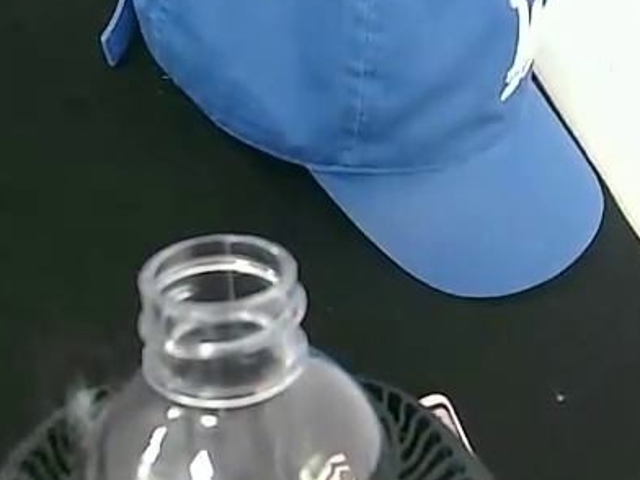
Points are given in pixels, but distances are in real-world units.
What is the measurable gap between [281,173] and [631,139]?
196 mm

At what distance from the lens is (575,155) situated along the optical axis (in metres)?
0.37

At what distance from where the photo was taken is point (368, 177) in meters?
0.32

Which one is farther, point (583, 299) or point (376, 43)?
point (583, 299)

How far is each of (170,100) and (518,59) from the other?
14.4cm

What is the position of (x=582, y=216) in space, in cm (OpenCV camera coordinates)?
(12.4, -1.1, 35.9)

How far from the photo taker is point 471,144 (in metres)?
0.32

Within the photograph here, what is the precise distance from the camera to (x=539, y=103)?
1.181 feet

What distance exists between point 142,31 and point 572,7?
0.734ft

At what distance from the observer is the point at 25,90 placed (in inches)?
11.78

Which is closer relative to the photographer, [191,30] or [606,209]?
[191,30]

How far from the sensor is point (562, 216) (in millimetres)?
355

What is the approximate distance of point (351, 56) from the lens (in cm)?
28.1

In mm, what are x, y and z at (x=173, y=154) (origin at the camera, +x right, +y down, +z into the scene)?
(-62, -36, 313)

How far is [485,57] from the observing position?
29.2 cm

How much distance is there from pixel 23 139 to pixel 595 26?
0.942ft

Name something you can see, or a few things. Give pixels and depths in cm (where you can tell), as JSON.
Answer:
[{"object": "uncapped clear bottle", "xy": [226, 443]}, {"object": "blue cap", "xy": [364, 66], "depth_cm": 28.2}]
